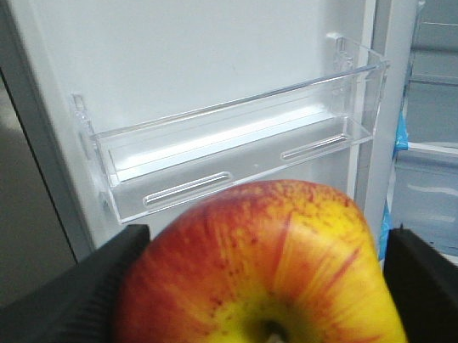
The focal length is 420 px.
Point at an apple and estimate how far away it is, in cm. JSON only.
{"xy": [264, 289], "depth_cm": 8.7}
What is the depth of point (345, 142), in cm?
42.0
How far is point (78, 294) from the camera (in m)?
0.080
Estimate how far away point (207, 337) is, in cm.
8.4
